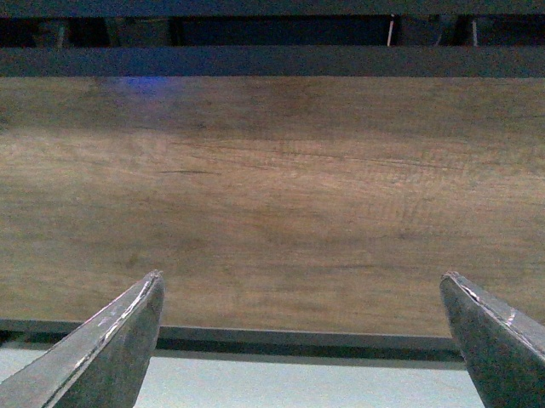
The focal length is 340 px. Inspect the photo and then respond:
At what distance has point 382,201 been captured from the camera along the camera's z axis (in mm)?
418

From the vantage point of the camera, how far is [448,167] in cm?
39.2

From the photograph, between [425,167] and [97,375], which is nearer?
[97,375]

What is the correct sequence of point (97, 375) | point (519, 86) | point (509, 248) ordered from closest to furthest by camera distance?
point (97, 375)
point (519, 86)
point (509, 248)

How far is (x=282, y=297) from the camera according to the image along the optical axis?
51.4 cm

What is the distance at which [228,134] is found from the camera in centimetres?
38.9

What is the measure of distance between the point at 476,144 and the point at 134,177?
1.330ft

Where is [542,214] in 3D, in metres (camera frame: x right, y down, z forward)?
(0.331, 0.008, 0.412)

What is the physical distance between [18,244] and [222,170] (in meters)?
0.332

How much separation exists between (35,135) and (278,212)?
0.309m

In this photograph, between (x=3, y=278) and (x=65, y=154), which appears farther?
(x=3, y=278)

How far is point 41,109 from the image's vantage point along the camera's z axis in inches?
15.27

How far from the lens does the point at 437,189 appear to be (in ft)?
1.331

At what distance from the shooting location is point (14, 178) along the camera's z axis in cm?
43.4

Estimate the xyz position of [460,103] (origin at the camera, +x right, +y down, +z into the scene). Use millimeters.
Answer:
(199, -111, 356)

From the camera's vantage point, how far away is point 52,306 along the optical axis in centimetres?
54.0

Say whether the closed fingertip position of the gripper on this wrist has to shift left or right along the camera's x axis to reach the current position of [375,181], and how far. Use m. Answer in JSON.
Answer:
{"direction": "right", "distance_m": 0.116}

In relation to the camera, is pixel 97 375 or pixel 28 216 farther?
pixel 28 216

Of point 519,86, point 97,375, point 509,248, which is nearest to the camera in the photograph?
point 97,375

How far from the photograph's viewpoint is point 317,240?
0.454 metres

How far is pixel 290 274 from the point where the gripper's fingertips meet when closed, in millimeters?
404

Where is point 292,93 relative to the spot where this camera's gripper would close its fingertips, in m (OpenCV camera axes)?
(0.013, -0.146, 0.261)

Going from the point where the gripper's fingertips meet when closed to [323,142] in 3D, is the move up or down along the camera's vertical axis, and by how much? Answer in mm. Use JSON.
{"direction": "up", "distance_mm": 97}

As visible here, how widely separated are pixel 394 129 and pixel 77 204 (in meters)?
0.410

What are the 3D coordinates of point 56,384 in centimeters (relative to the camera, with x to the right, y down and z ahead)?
(-3.9, 3.2, 6.0)

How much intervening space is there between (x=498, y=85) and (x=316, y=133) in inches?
7.56

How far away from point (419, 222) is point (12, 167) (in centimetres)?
52.2
